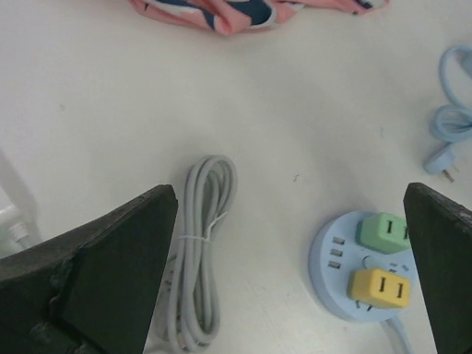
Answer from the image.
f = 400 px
1. Relative to the round blue socket hub near <338, 258>, is the camera's pointing error a rightward one?
[1] yes
[2] no
[2]
2. Which side of the image is free of the green plug near <382, 233>, left or right?
[1] right
[2] left
[2]
3. Would moving the gripper left in the camera's view bring it closer to the round blue socket hub near <338, 258>?
[1] yes
[2] no
[2]
